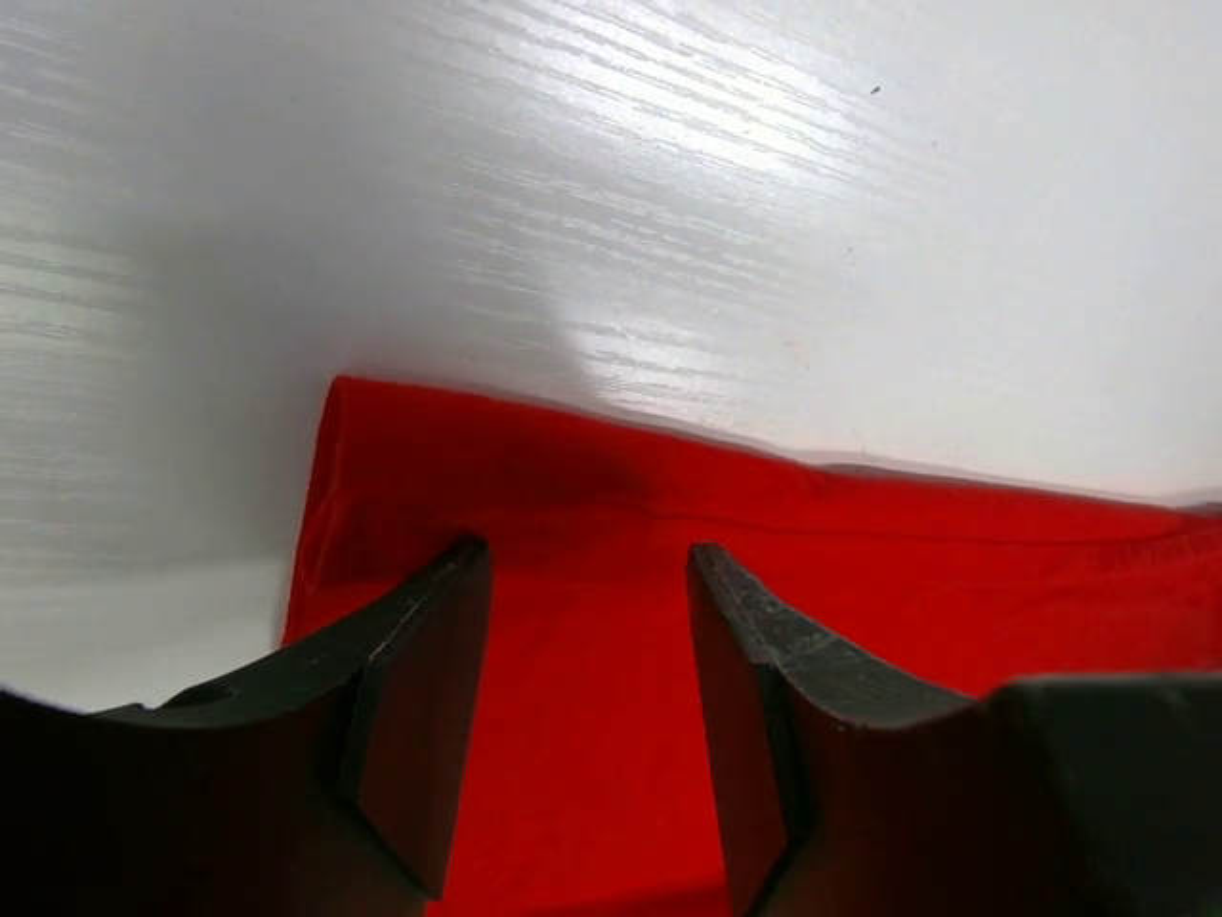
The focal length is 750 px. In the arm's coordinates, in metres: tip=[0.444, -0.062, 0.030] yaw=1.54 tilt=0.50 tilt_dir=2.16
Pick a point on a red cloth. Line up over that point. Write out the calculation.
Red cloth: at (978, 587)
Spot straight below the gripper: (567, 519)
Error right in the picture: about 0.141 m
Error up in the picture: about -0.075 m
Picture right, in the arm's axes = (cos(yaw), sin(yaw)) = (cos(1.54), sin(1.54)) = (0.031, 1.000)
Picture up, in the arm's axes = (-sin(yaw), cos(yaw)) = (-1.000, 0.031)
Move = error right * picture right + error up * picture up = 0.141 * (0.031, 1.000) + (-0.075) * (-1.000, 0.031) = (0.079, 0.139) m
New position = tip + move = (0.444, -0.062) + (0.079, 0.139) = (0.523, 0.077) m
Distance to move = sqrt(0.079^2 + 0.139^2) = 0.160 m
Lined up to begin with (within 0.02 m)? 0.160 >= 0.02, so no
